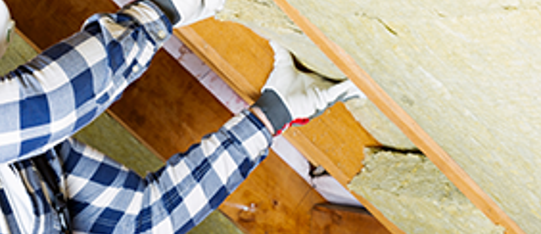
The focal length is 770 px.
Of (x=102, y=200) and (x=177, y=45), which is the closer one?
(x=102, y=200)

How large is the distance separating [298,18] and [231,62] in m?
0.42

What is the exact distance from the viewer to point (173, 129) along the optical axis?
2.23m

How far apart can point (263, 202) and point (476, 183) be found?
0.99 metres

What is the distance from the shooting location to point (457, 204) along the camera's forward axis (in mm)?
1569

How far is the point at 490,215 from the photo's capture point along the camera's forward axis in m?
1.50

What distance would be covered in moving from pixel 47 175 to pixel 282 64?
54cm

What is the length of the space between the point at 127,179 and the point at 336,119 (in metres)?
0.49

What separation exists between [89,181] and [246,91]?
1.31ft

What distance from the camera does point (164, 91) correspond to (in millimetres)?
2225

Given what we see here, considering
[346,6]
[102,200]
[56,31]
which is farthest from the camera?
[56,31]

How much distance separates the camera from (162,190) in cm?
165

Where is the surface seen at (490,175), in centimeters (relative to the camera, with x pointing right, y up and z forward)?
(40, -11, 136)

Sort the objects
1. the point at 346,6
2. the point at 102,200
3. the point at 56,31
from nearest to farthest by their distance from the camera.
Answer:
the point at 346,6 → the point at 102,200 → the point at 56,31

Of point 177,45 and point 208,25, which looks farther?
point 177,45

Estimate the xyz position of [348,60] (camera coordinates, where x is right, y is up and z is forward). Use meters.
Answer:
(0.14, 0.10, 1.41)

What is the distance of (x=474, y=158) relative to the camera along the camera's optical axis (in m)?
1.35

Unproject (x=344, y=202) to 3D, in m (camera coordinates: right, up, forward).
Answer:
(0.22, -0.26, 2.32)

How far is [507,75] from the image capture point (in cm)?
107

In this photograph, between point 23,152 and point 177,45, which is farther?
point 177,45

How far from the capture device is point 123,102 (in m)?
2.22

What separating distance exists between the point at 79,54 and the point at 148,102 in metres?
0.94

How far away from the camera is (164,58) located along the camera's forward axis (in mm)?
2231
